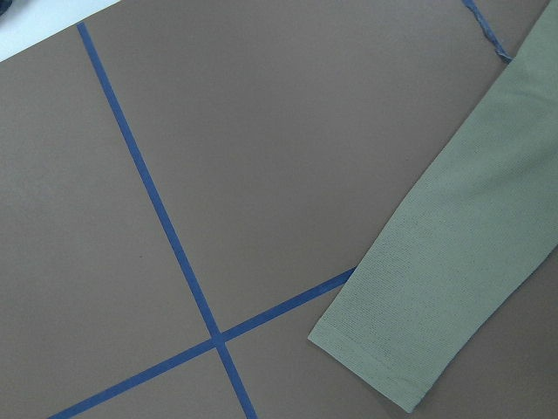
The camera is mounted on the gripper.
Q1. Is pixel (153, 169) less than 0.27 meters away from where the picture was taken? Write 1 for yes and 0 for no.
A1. 0

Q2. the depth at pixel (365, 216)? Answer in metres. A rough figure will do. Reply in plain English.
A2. That's 0.42 meters.

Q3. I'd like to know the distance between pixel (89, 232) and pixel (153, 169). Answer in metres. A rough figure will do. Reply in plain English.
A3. Best guess: 0.10 meters.

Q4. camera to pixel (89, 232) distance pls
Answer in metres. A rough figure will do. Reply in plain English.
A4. I'd say 0.44 meters.

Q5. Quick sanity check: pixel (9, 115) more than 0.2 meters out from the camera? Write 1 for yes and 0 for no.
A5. 1

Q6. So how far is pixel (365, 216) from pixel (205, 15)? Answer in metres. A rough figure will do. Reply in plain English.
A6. ~0.29 meters

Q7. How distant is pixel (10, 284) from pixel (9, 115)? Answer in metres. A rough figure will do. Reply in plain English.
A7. It's about 0.19 meters.

